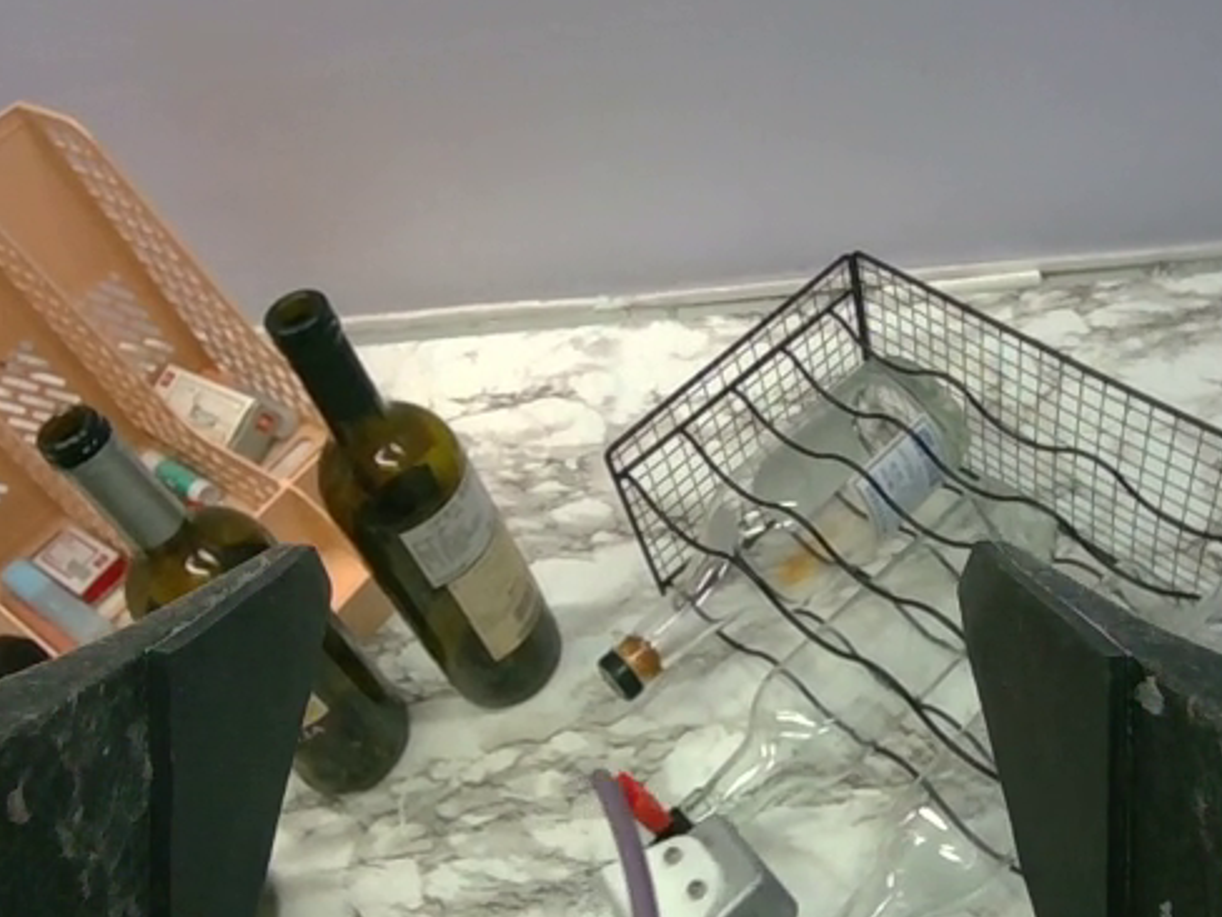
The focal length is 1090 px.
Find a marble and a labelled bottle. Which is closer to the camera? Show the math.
Marble: at (446, 865), depth ≈ 59.6 cm
Labelled bottle: at (401, 489), depth ≈ 52.2 cm
Compare the depths: 52.2 < 59.6
Closer to the camera: labelled bottle
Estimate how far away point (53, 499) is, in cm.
81.2
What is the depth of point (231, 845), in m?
0.116
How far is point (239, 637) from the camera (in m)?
0.119
